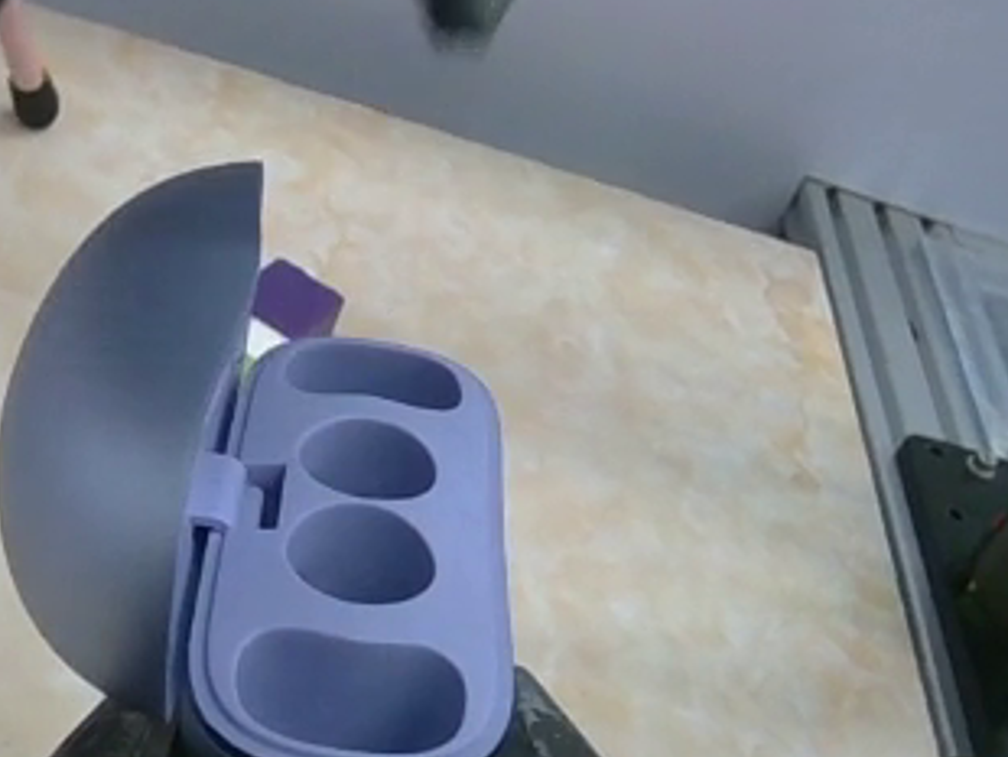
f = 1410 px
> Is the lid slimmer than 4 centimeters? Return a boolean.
true
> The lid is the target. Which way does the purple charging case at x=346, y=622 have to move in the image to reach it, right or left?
left
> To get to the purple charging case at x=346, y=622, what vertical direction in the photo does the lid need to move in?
down
